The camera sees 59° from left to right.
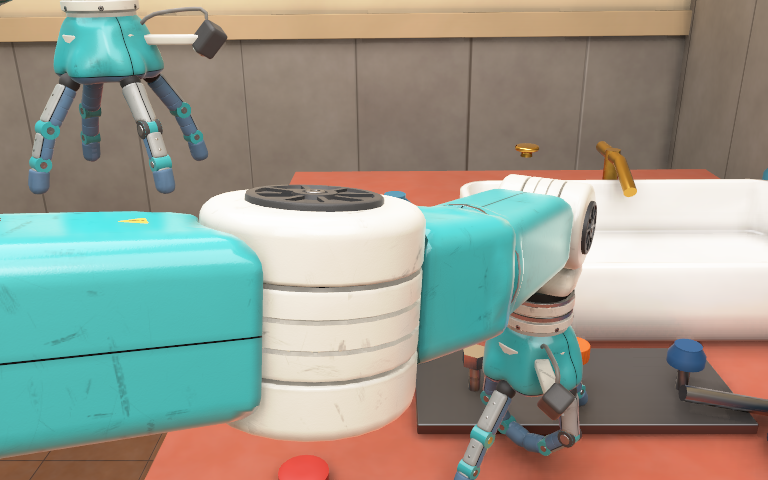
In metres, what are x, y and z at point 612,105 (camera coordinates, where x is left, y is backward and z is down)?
(-0.611, -1.820, -0.359)

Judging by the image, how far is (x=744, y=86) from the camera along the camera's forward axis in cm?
145.9

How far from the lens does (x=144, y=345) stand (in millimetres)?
228

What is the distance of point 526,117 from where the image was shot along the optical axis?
1.835 meters

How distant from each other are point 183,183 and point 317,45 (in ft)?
1.779

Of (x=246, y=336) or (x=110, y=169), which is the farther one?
(x=110, y=169)

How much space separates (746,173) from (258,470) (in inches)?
50.19

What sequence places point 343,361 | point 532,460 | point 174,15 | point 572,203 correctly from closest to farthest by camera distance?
point 343,361, point 572,203, point 532,460, point 174,15

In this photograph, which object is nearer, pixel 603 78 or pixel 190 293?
pixel 190 293

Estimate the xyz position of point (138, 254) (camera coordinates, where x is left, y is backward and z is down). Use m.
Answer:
(0.081, -0.225, 0.005)

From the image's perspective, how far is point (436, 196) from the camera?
1.329 metres

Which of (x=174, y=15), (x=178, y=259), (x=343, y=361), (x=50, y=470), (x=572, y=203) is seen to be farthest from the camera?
(x=50, y=470)

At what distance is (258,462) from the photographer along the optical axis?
2.008ft

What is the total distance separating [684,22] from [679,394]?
1364 millimetres

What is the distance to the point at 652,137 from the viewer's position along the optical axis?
1850mm

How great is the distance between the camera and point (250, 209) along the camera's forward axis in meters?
0.253

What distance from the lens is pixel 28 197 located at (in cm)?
193.8

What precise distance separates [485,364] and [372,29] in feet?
4.400

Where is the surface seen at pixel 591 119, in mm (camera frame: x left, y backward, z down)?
(-559, -1834, -325)

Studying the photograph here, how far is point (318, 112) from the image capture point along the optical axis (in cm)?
183.8

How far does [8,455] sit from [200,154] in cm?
45.5

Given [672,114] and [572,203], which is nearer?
[572,203]

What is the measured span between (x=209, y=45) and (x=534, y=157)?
143.1 cm
